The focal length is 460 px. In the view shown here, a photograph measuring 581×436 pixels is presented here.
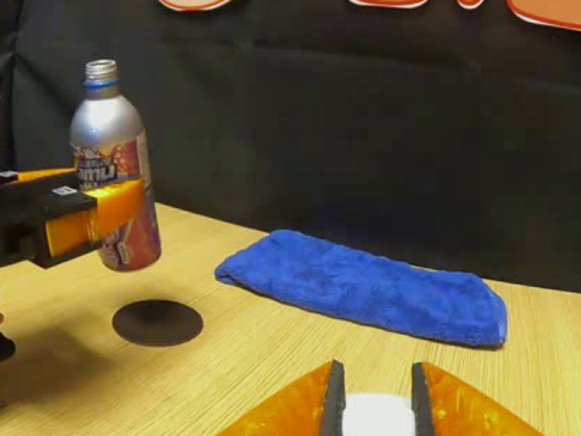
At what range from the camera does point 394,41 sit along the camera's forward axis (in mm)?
550

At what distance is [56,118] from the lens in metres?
0.94

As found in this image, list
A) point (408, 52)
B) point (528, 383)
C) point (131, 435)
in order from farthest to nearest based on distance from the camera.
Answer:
point (408, 52), point (528, 383), point (131, 435)

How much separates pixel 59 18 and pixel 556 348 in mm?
1180

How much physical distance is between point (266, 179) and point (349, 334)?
34.7 cm

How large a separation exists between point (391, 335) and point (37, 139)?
0.97m

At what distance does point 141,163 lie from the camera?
343 millimetres

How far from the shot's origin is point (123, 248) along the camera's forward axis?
354 mm

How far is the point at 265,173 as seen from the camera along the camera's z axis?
0.73 meters

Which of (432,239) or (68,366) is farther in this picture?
(432,239)

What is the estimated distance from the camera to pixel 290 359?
433 millimetres

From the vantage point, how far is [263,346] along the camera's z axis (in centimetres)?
45.3

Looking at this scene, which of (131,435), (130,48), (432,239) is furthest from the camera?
(130,48)

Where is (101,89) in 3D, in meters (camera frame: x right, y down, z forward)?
(-0.147, -0.105, 0.310)

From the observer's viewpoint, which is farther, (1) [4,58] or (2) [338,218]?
(1) [4,58]

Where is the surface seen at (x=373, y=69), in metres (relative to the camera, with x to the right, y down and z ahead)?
(0.110, -0.231, 0.580)

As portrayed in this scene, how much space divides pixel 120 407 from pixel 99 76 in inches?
11.81

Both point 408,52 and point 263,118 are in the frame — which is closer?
point 408,52

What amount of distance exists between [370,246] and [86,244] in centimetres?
47.1

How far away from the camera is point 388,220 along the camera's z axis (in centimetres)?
65.1

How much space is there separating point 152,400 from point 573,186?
21.70 inches

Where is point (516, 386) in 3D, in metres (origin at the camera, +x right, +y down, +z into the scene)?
(0.210, 0.194, 0.373)

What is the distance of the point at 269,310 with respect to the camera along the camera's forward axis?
20.85 inches
